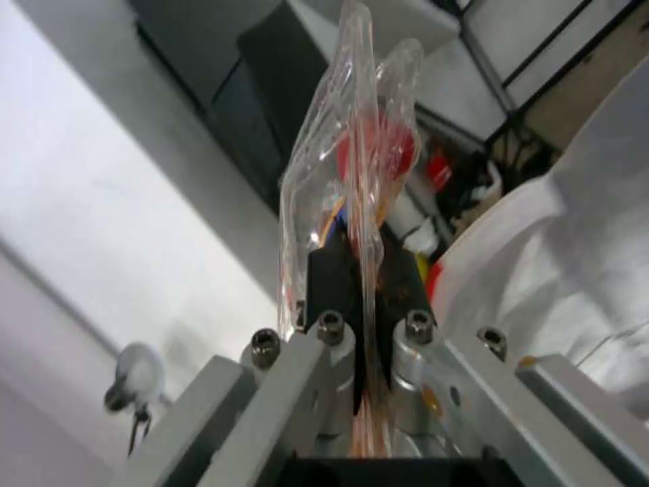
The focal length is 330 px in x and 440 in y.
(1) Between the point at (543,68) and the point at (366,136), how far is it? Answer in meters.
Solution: 3.171 m
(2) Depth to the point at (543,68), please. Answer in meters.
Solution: 2.585 m
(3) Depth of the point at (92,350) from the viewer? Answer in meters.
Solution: 1.016 m
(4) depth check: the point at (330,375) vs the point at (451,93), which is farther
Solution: The point at (451,93)
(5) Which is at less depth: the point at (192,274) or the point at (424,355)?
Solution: The point at (424,355)
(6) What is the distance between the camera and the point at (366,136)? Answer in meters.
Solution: 0.123 m
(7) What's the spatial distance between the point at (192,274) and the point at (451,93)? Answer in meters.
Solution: 2.666 m
